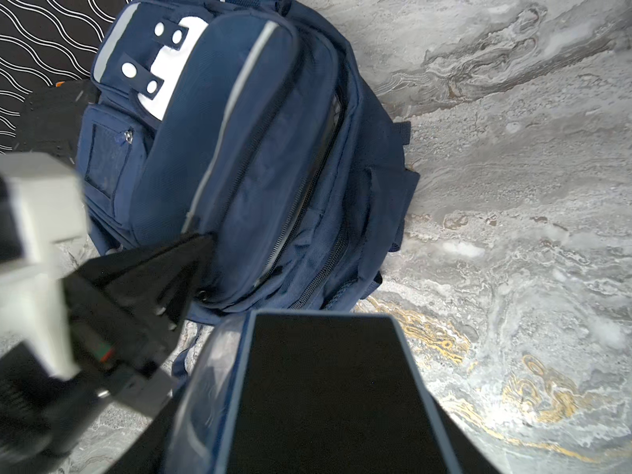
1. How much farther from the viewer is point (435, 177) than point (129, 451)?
The difference in camera distance, point (435, 177) minus point (129, 451), is 21.5 cm.
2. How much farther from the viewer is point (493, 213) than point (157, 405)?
The difference in camera distance, point (493, 213) minus point (157, 405), is 9.6 cm.
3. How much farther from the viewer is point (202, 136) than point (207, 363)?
The difference in camera distance, point (202, 136) minus point (207, 363), is 13.7 cm.
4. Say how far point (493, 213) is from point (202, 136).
Point (493, 213) and point (202, 136) sit about 26.9 cm from each other.
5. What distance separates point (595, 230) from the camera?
The distance from the camera to point (595, 230) is 22.8 cm.
